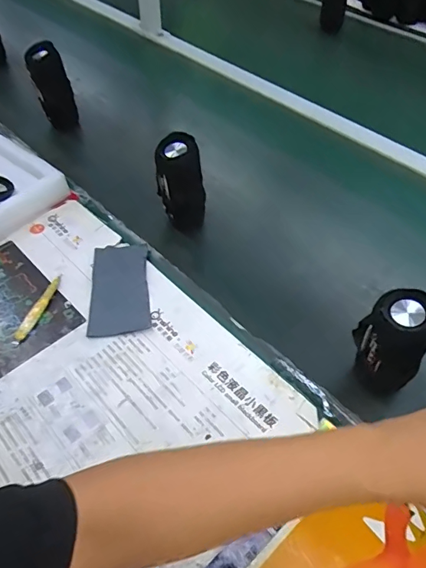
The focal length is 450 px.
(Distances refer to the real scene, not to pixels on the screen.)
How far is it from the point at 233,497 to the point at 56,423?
0.266 metres

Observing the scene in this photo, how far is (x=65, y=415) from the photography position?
0.527m

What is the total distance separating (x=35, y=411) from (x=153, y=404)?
0.140 m

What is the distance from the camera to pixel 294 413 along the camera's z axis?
525mm

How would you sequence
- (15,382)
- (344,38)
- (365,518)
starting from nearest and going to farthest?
(365,518), (15,382), (344,38)

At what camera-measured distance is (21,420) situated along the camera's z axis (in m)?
0.524

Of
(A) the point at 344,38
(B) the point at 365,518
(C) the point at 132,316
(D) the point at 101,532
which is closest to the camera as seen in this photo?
(D) the point at 101,532

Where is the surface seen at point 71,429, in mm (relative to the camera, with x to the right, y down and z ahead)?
(-164, 168, 517)

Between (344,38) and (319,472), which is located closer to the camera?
(319,472)

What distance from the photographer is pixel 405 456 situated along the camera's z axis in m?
0.335

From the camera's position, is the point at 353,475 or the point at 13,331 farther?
the point at 13,331

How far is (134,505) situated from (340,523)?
233mm

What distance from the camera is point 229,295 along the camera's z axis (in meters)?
0.777

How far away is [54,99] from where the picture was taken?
0.904m

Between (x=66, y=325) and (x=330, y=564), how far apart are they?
0.415 meters

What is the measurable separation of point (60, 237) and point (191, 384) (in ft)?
1.093

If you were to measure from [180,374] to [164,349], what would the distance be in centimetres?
4.1

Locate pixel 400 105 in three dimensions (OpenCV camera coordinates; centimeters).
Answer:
(59.2, -56.4, 141.4)

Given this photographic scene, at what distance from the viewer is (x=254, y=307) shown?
0.797 m

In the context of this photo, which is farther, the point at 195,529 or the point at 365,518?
the point at 365,518

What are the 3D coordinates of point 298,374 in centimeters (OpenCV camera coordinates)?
(10.7, 11.3, 55.6)

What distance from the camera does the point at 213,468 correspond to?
35.0 centimetres

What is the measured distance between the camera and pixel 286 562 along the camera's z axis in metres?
0.431
